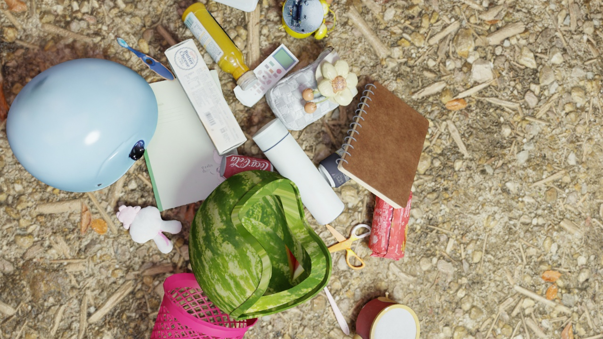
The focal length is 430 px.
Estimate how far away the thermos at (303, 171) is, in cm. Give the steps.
Opposite edges: (263, 126), (335, 218)
Real size across the line of sight ≈ 23.4 cm
Size in the image = √((335 − 263)² + (218 − 126)²) = 117 px
Distance = focal length × real size / size in the image = 430 × 23.4 / 117 = 86.0 cm
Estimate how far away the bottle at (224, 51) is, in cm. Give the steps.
Opposite edges: (188, 7), (251, 86)
Real size across the line of sight ≈ 19.9 cm
Size in the image = √((251 − 188)² + (86 − 7)²) = 101 px
Distance = focal length × real size / size in the image = 430 × 19.9 / 101 = 84.7 cm
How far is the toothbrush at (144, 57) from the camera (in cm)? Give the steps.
Opposite edges: (116, 39), (174, 79)
Real size across the line of sight ≈ 13.7 cm
Size in the image = √((174 − 116)² + (79 − 39)²) = 70 px
Distance = focal length × real size / size in the image = 430 × 13.7 / 70 = 84.2 cm
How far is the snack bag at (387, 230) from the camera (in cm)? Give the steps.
Opposite edges: (410, 192), (401, 258)
Real size across the line of sight ≈ 13.8 cm
Size in the image = √((410 − 401)² + (258 − 192)²) = 67 px
Distance = focal length × real size / size in the image = 430 × 13.8 / 67 = 88.6 cm
